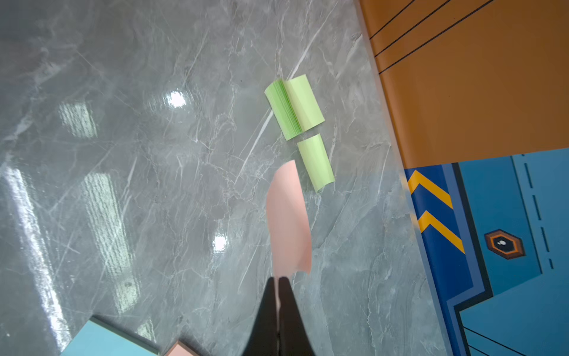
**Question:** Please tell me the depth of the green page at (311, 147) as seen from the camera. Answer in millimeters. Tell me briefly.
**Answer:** The range from the camera to the green page at (311, 147) is 312 millimeters.

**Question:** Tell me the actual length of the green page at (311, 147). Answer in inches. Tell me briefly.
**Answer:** At full length, the green page at (311, 147) measures close to 2.9 inches.

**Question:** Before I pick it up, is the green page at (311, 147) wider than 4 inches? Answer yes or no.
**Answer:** no

